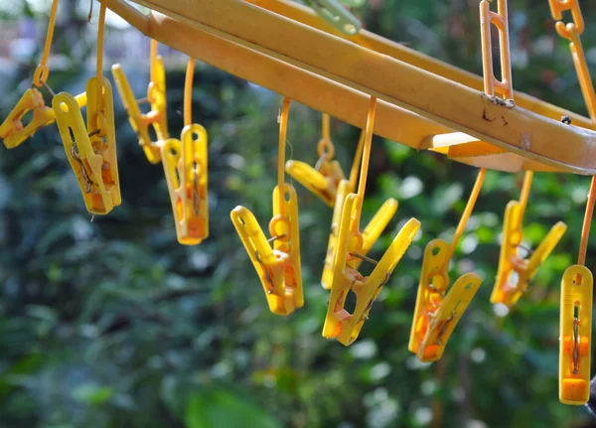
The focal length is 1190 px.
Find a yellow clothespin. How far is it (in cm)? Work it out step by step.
Position in the image: (353, 252)
Edges: (347, 344), (374, 97)
Size in the image = √((374 − 347)² + (344 − 97)²) = 248 px
Actual size ≈ 11.5 cm
Depth = focal length × actual size ÷ size in the image = 1190 × 11.5 ÷ 248 = 55.2 cm
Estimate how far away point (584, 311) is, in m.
0.563
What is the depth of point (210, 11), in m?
0.534
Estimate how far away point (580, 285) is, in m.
0.562
